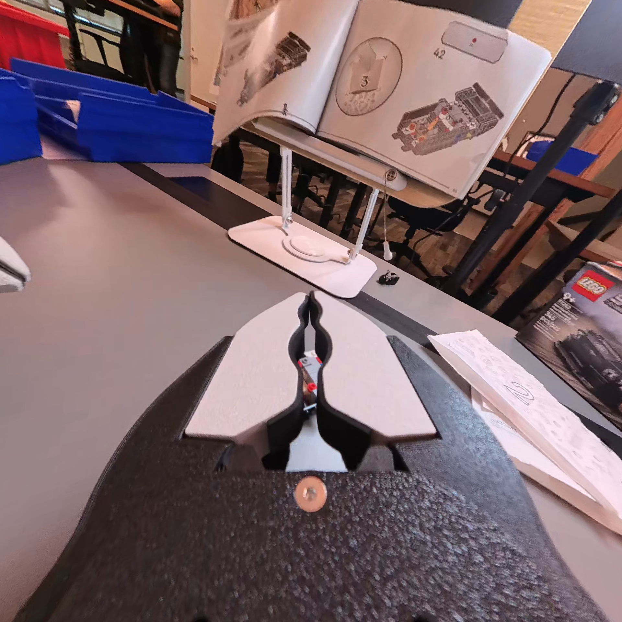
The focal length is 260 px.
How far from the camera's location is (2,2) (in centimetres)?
58.2

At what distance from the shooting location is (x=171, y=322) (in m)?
0.25

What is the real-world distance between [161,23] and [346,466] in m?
3.70

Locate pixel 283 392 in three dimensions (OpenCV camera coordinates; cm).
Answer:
(-0.8, 2.3, 7.4)

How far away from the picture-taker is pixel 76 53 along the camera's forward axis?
2700 mm

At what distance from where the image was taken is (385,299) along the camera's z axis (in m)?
0.40

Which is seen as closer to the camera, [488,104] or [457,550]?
[457,550]

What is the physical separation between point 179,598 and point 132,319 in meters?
0.25

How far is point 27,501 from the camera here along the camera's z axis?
0.13 m

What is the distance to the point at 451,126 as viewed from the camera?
0.810ft

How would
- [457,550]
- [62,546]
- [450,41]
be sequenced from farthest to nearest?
[450,41] → [62,546] → [457,550]

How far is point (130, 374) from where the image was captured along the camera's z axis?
19.8cm

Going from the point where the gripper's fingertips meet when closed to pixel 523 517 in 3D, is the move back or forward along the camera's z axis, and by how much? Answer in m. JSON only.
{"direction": "back", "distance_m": 0.095}

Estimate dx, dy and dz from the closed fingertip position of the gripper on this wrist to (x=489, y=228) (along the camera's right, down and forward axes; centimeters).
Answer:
(29.9, -13.0, 29.2)

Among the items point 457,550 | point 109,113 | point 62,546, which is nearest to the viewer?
point 457,550

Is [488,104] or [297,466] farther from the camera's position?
[488,104]

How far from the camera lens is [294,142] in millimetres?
316

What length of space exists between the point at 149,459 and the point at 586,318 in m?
0.48

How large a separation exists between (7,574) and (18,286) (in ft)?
0.43

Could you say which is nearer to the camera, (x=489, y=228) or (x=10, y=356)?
(x=10, y=356)

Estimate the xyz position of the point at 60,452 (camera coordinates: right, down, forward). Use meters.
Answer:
(-0.146, 0.082, 0.152)

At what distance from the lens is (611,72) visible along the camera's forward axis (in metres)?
0.29

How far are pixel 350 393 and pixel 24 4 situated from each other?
6.55 m

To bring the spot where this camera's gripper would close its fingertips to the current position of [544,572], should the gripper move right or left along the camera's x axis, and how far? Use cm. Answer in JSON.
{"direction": "right", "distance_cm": 3.9}

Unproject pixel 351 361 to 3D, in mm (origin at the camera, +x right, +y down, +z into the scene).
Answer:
(13, 16, 85)

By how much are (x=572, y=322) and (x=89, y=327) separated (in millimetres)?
549

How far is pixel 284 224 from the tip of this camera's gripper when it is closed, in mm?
361
